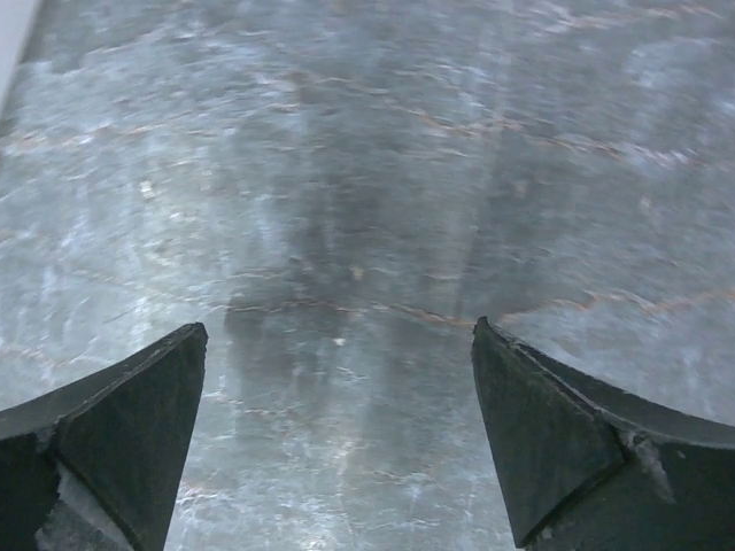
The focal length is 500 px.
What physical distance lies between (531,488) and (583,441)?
0.028 metres

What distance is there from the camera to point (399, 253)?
16.0cm

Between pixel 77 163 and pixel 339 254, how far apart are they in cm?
8.8

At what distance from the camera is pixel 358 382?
16.9 cm

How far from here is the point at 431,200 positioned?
0.516 ft

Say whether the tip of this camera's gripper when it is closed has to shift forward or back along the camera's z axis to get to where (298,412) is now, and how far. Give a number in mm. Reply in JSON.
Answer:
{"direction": "forward", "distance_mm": 21}

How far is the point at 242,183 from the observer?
0.509 feet

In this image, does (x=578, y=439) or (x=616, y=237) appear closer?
(x=578, y=439)

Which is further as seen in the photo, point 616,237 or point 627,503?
point 616,237

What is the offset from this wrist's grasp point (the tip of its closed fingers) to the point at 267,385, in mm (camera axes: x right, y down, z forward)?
(-26, 20, 19)

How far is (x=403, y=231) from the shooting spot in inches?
6.26

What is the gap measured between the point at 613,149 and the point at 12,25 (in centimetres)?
18.6

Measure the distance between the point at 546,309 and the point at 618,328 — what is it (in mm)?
25

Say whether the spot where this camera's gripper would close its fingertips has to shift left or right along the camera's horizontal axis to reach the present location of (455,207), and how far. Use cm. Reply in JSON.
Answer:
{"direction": "right", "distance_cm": 3.6}

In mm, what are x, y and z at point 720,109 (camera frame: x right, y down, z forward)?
(106, -50, 154)

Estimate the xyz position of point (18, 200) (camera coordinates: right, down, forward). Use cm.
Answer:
(-11.3, -2.4, 15.5)

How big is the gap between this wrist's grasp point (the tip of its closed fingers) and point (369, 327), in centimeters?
1.8

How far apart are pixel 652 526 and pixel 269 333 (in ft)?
0.400

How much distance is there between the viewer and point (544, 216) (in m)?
0.159

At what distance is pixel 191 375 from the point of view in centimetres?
13.2

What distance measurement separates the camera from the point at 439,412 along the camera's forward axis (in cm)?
17.1

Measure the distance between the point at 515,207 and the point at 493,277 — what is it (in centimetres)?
2.3

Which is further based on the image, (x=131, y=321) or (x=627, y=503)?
(x=131, y=321)

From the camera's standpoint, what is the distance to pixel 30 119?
5.91 inches

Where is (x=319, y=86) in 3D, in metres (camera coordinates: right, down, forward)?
(-0.015, -0.057, 0.150)
